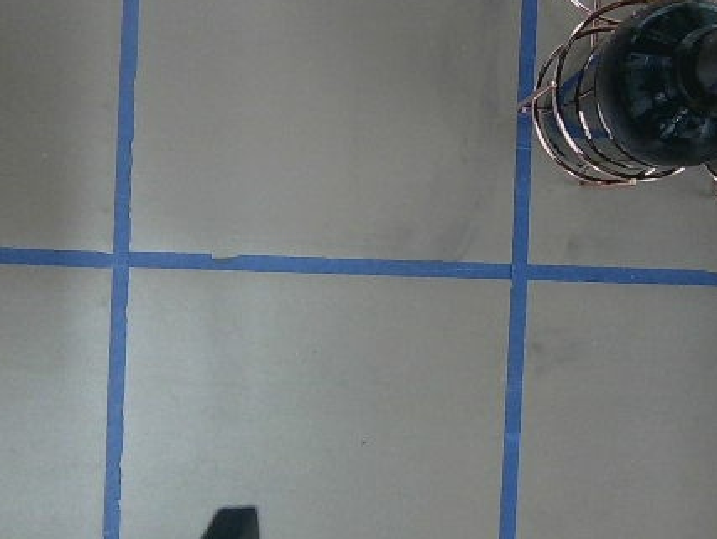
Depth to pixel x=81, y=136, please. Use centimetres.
approximately 49 centimetres
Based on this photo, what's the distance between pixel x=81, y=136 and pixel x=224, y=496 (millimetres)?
approximately 237 millimetres
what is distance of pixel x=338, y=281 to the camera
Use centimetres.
approximately 48 centimetres
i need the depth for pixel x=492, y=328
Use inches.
approximately 19 inches
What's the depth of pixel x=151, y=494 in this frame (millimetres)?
approximately 501 millimetres
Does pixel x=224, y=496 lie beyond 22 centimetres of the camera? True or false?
true
